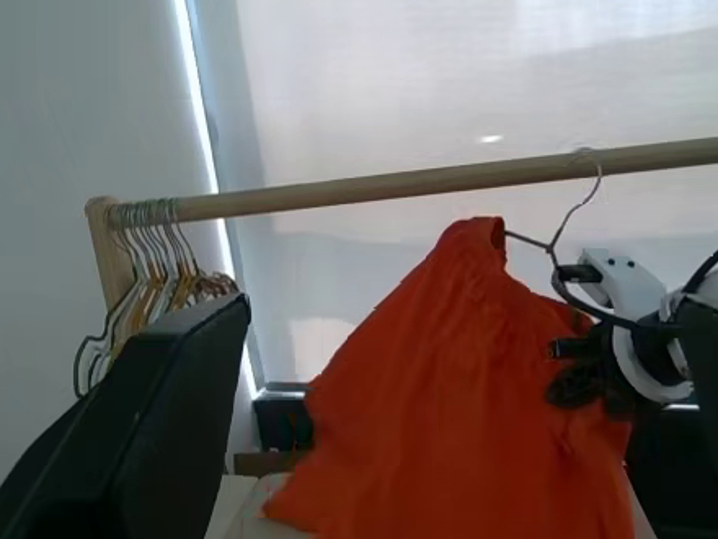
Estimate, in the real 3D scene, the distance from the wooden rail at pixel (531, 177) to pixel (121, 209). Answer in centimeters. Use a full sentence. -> The 3D distance between the wooden rail at pixel (531, 177) and pixel (121, 209) comes to 47.1 cm.
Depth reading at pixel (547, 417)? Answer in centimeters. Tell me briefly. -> Looking through the camera, pixel (547, 417) is about 49.5 cm away.
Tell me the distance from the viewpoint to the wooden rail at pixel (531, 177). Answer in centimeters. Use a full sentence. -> From where the picture was taken, the wooden rail at pixel (531, 177) is about 68.3 cm away.
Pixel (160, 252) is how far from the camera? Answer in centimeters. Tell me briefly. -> Measured from the camera, pixel (160, 252) is 77.5 cm away.
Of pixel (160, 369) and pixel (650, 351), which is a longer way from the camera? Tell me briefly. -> For pixel (160, 369) versus pixel (650, 351), the deeper object is pixel (650, 351).
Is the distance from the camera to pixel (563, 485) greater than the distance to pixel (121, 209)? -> nope
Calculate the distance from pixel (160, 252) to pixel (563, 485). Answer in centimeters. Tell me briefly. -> distance from pixel (160, 252) to pixel (563, 485) is roughly 52.4 cm
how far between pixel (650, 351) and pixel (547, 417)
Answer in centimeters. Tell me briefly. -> Straight-line distance, pixel (650, 351) to pixel (547, 417): 13.0 cm.
